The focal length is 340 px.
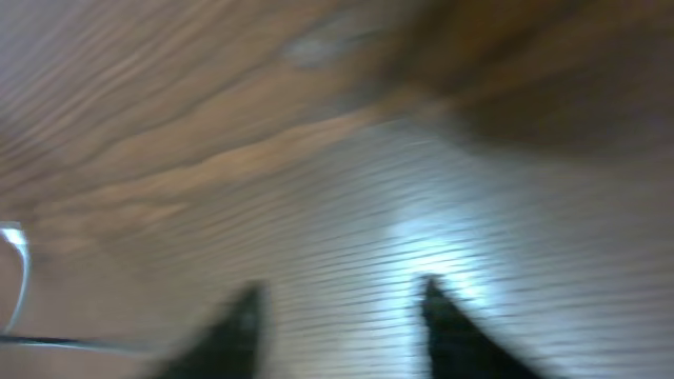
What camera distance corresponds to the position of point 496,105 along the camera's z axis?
12.4 centimetres

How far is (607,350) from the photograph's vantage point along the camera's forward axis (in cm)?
13.4

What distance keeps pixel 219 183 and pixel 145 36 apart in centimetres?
8.5

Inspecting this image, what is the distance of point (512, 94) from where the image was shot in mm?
121

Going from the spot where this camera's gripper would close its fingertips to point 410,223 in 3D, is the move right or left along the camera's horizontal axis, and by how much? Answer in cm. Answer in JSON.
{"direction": "right", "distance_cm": 3.4}

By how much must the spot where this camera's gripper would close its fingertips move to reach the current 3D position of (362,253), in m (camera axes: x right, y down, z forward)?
(0.014, -0.004, 0.069)

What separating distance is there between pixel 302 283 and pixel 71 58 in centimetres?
19.2

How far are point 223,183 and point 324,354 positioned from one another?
111 mm

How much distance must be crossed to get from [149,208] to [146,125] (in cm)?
5.4

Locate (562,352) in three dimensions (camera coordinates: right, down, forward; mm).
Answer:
(95, 68, 141)

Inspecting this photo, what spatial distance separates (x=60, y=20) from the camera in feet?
0.646

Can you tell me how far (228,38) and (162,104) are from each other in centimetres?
5.7

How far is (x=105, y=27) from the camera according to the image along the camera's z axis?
18.6 cm

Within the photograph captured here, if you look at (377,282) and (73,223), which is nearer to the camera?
(377,282)

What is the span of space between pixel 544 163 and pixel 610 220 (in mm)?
30

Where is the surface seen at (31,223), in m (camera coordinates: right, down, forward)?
(-0.247, 0.029, 0.276)

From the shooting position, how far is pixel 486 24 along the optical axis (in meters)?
0.118

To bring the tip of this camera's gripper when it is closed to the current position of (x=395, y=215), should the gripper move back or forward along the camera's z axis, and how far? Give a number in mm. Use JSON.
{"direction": "forward", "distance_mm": 57}

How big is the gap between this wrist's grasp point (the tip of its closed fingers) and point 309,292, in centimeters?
9.3

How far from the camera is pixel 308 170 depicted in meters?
0.163

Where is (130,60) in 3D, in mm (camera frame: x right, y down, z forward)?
(-112, -70, 186)

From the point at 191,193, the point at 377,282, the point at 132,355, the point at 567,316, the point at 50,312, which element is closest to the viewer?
the point at 567,316

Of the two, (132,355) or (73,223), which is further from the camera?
(132,355)

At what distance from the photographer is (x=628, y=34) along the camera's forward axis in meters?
0.105

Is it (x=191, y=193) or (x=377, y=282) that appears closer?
(x=377, y=282)

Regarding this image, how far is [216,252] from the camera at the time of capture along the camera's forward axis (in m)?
0.203

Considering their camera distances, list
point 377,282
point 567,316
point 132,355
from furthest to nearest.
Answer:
point 132,355, point 377,282, point 567,316
